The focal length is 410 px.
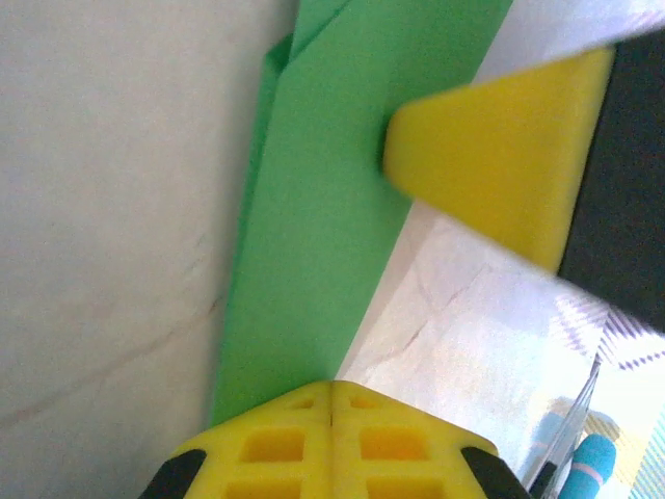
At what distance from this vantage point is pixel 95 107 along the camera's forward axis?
0.153ft

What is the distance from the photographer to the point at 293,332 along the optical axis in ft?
0.261

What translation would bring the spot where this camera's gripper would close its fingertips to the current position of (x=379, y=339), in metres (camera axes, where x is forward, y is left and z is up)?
(0.014, -0.013, 0.012)

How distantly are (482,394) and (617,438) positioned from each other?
0.533 metres

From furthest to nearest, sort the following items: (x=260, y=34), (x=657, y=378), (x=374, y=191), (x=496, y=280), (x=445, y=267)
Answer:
(x=657, y=378) → (x=496, y=280) → (x=445, y=267) → (x=374, y=191) → (x=260, y=34)

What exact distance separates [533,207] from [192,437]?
0.068 meters

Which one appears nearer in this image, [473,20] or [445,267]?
[473,20]

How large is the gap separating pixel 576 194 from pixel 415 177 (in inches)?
1.11

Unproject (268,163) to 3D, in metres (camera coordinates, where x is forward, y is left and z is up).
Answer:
(0.065, 0.009, 0.014)

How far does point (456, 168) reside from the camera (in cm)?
7.3

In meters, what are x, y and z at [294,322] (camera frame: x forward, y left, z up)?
(0.079, 0.006, -0.014)

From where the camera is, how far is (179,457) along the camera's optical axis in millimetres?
61

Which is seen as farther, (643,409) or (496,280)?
(643,409)

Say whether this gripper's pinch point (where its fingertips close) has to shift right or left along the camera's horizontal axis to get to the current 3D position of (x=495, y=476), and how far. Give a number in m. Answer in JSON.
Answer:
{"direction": "right", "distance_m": 0.023}

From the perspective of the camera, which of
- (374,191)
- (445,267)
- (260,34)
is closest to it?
(260,34)

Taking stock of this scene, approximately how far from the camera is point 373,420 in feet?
0.236

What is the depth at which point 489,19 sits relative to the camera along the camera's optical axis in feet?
0.342

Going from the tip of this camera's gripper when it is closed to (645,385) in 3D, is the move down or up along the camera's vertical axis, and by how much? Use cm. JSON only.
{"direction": "down", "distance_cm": 13.8}

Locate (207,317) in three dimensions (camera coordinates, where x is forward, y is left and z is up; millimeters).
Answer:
(66, 19, -11)

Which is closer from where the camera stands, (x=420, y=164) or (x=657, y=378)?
(x=420, y=164)

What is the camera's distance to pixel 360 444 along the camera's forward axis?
65 mm

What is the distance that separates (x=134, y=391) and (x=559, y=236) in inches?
2.71

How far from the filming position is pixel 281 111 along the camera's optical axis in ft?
0.212

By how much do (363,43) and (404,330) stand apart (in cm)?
7.5

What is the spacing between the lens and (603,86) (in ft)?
0.187

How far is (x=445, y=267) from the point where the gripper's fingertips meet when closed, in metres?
0.056

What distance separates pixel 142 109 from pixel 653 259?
7.6 centimetres
